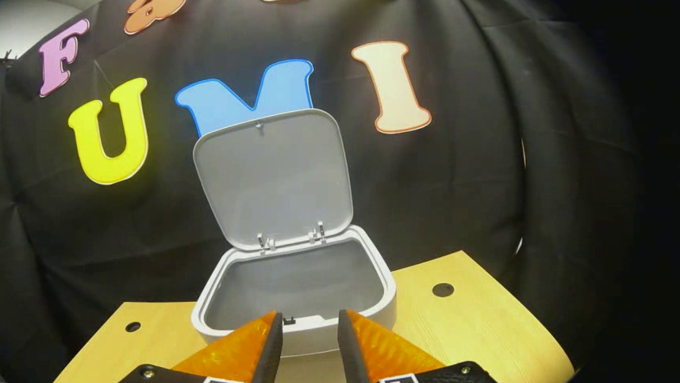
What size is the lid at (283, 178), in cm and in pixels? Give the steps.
True size ~ 19.6 cm
Endpoints: (206, 196), (346, 165)
Size in pixels = sqrt((346 - 206)**2 + (196 - 165)**2) = 143 px
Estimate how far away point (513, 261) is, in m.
0.70
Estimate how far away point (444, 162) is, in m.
0.63
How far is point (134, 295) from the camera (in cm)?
68.8
